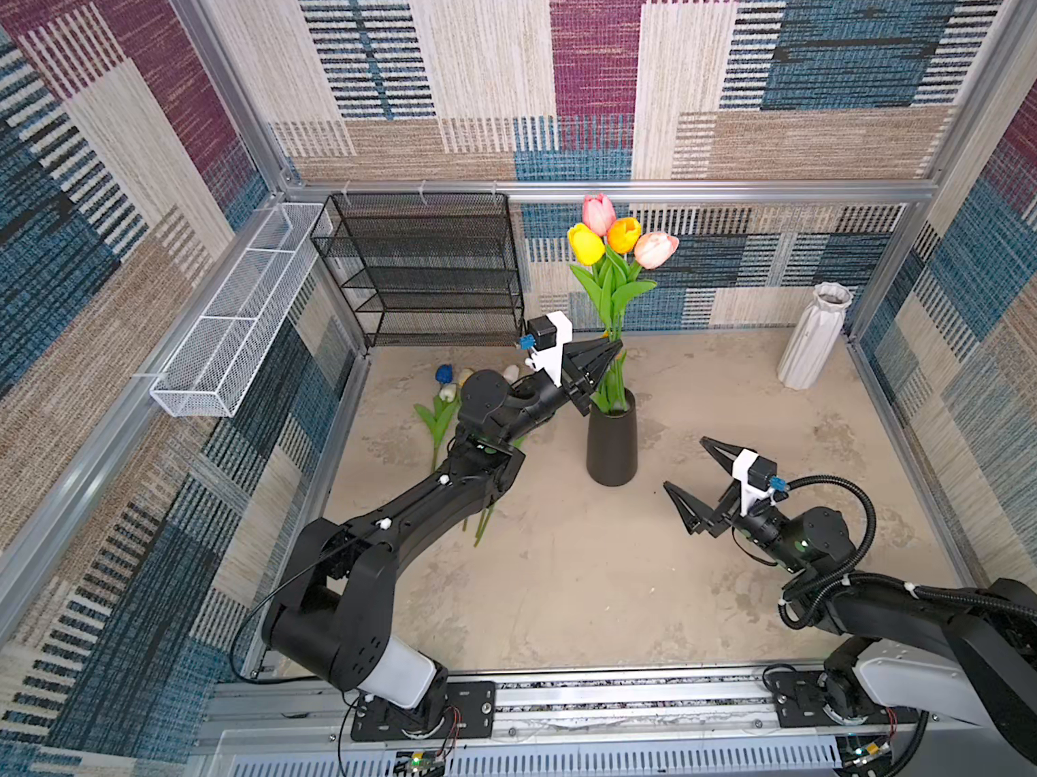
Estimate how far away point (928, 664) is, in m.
0.556
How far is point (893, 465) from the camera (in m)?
1.018
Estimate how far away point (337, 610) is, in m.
0.456
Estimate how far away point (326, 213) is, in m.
0.929
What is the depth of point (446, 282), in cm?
115.8
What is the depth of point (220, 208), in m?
0.807
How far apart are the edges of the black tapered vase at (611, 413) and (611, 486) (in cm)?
17.0
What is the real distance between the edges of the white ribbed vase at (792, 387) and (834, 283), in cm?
23.6
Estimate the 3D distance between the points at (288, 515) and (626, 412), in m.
0.663
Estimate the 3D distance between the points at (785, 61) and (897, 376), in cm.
69.3
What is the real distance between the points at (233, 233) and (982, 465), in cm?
131.0
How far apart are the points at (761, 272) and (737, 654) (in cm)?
79.0
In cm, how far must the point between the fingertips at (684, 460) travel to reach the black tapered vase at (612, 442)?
18.8
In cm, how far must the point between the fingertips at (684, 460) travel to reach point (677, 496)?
5.6
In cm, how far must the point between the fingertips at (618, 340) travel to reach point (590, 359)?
5.9
